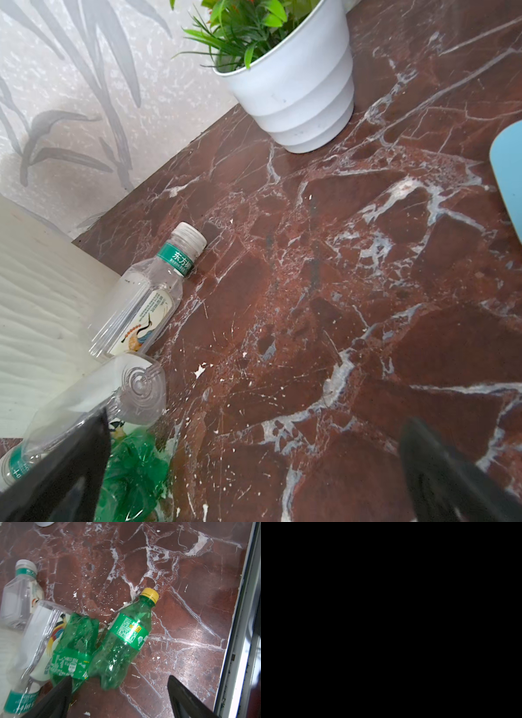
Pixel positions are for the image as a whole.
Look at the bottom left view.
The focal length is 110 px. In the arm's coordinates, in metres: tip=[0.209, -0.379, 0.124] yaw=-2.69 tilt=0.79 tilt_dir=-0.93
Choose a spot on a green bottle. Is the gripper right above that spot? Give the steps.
Green bottle: at (124, 633)
Spot straight below the gripper: (127, 672)
Error right in the picture ≈ 0.000 m
Error up in the picture ≈ 0.048 m
Picture right, in the arm's axes = (cos(yaw), sin(yaw)) = (cos(-2.69), sin(-2.69)) = (-0.900, -0.436)
Picture up, in the arm's axes = (-sin(yaw), cos(yaw)) = (0.436, -0.900)
Move = error right × picture right + error up × picture up = 0.000 × (-0.900, -0.436) + 0.048 × (0.436, -0.900) = (0.021, -0.043) m
New position = tip + move = (0.209, -0.379) + (0.021, -0.043) = (0.230, -0.422) m
Length of the move = √(0.021² + (-0.043)²) = 0.048 m
Lined up (within 0.02 m)? 0.048 ≥ 0.02, so no
